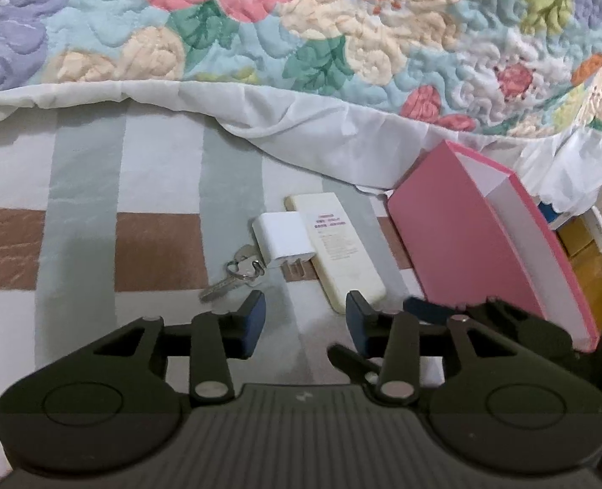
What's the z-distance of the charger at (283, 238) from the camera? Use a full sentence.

The estimated depth of the charger at (283, 238) from the camera is 25.9 cm.

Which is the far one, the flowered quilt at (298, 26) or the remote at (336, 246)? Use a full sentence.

Of the flowered quilt at (298, 26) and the remote at (336, 246), the more distant from the viewpoint is the remote.

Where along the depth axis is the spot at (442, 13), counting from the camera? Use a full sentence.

From the lens, the spot at (442, 13) is about 20.5 cm away.

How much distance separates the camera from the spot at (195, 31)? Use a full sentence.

The camera sees the spot at (195, 31) at a depth of 18.4 cm.

